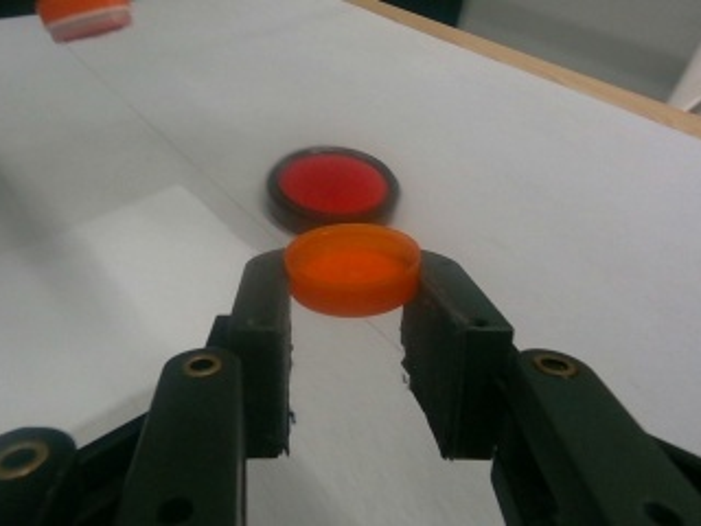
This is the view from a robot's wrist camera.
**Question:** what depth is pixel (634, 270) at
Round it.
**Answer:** 24 cm

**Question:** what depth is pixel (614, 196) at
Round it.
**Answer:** 28 cm

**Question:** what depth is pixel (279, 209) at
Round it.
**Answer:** 23 cm

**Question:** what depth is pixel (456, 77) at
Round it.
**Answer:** 39 cm

